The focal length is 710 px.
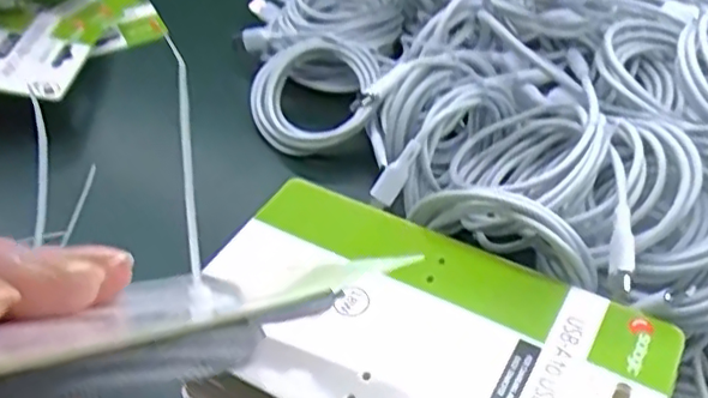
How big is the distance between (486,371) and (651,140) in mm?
130

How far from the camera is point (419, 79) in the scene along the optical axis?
327 millimetres

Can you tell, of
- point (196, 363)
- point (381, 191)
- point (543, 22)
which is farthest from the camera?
point (543, 22)

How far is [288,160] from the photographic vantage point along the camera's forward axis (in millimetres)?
421

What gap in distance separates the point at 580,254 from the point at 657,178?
0.166 feet

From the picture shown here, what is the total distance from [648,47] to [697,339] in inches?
6.50

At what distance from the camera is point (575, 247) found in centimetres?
28.1

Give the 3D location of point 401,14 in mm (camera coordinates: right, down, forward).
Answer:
(30, -118, 453)

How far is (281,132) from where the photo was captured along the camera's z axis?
40.5 cm

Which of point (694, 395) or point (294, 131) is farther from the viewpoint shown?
point (294, 131)

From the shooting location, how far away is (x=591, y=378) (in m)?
0.252

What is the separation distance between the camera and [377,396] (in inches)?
9.85

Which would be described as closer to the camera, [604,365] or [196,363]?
[196,363]

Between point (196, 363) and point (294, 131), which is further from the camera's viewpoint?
point (294, 131)

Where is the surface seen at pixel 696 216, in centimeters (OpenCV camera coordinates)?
(14.3, 0.7, 29.5)

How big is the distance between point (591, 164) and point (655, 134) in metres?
0.032

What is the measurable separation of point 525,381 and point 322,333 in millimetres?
77

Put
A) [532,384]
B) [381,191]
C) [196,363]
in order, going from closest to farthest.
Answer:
[196,363]
[532,384]
[381,191]

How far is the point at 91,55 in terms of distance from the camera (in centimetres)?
45.1

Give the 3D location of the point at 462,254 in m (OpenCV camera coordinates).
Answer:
(0.046, 0.023, 0.297)

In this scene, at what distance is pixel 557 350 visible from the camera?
25.8 centimetres

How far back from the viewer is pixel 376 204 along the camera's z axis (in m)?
0.316

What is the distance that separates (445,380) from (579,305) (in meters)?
0.063
